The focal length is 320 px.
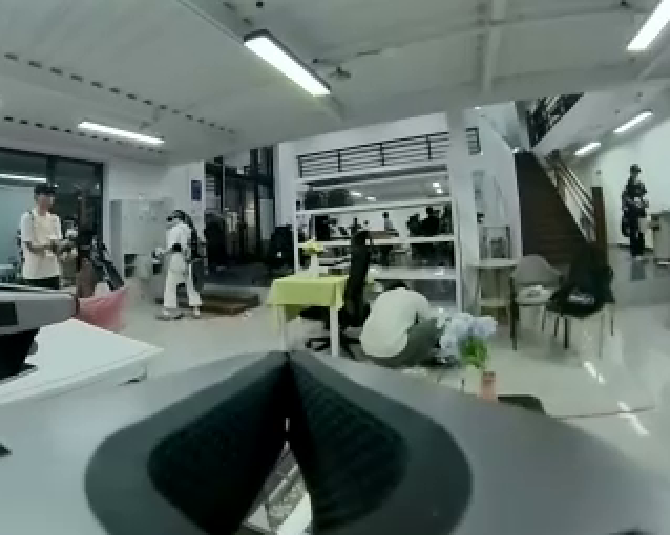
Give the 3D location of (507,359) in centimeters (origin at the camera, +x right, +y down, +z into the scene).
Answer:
(141.4, 79.2, 254.2)

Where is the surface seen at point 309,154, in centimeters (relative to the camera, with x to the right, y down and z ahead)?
(-43.4, -206.2, 551.7)

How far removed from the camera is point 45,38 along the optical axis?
146.0 cm

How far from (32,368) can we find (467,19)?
11.328 ft

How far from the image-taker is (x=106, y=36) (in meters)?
1.690

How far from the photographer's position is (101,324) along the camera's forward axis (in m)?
1.672

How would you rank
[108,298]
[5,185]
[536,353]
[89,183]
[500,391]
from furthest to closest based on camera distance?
1. [89,183]
2. [5,185]
3. [536,353]
4. [500,391]
5. [108,298]

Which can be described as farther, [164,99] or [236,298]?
[236,298]

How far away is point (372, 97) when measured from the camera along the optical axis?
3.717 meters

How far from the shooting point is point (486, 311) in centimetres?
358.4

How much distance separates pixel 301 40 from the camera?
2.276 m

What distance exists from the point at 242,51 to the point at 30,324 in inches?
116.18

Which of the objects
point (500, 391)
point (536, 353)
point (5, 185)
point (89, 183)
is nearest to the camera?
point (500, 391)

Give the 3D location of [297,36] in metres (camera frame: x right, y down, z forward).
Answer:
(-0.276, -1.944, 2.214)

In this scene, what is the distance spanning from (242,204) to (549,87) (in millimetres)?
4808

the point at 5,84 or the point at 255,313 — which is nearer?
the point at 5,84

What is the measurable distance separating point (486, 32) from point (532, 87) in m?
1.435

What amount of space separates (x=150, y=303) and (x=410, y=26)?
5.112 metres

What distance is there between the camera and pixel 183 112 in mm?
3407

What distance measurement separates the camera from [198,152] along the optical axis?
439.8cm

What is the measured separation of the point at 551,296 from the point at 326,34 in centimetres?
285.8

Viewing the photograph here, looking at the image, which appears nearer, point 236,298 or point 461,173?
point 461,173

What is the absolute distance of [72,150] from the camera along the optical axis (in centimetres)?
360.1
